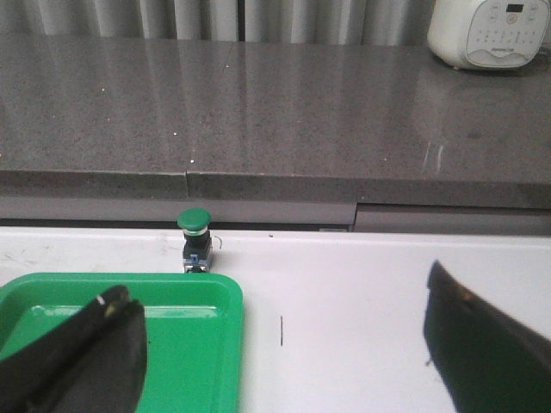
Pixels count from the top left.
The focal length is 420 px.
what is distance of the surface at <296, 212> to the camera
Around 58.3 cm.
If I'm looking through this camera, how far away is the surface at <30, 188>?
Depth: 55.0 cm.
Now determine: the surface at <291, 30> or the surface at <306, 288>, which is farther from the camera?
I'd go with the surface at <291, 30>.
The surface at <432, 74> is how far from the camera?
It's 88.4 cm away.
The surface at <109, 236> is less than 45 cm from camera, true? Return a boolean.
false
